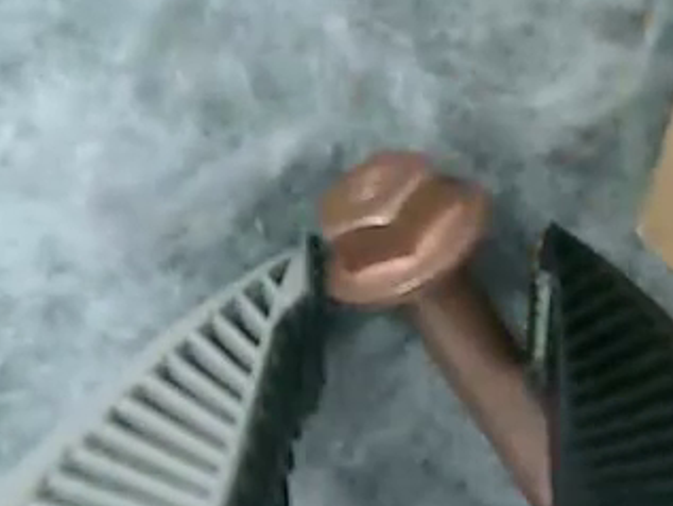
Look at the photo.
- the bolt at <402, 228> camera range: 11 centimeters.
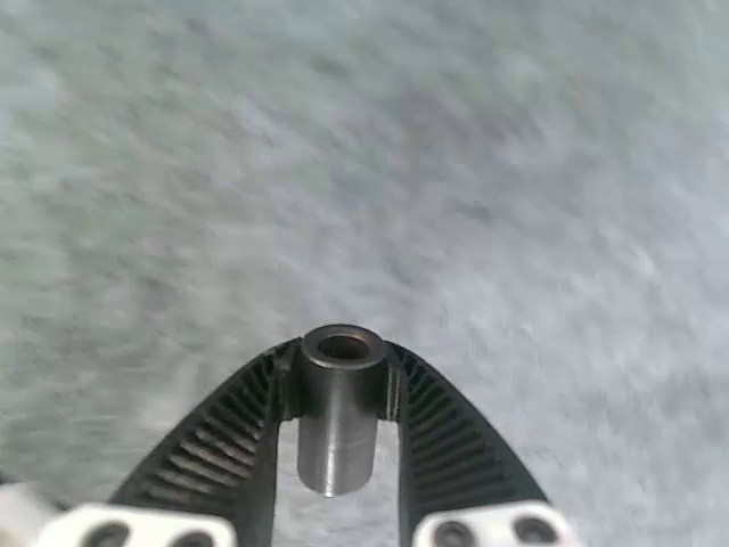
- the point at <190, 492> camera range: 8 centimeters.
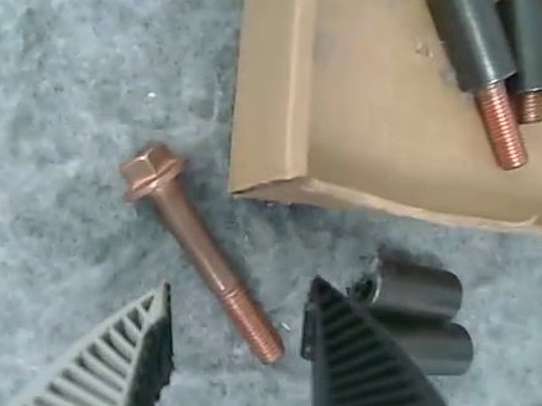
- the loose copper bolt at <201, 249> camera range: 16 centimeters.
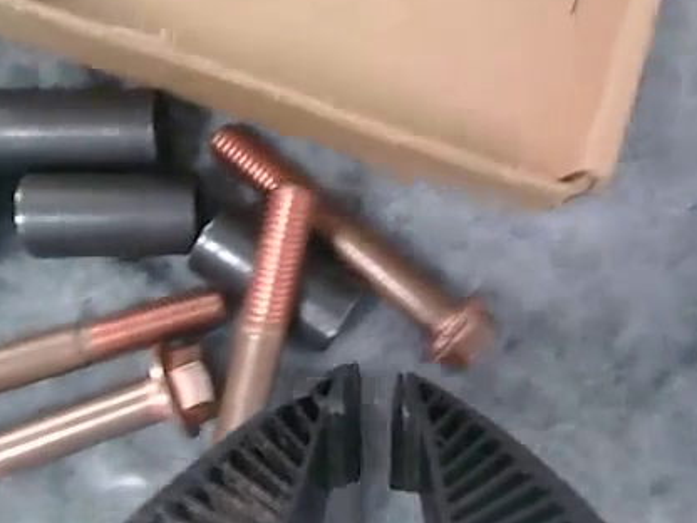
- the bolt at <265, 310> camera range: 16 centimeters.
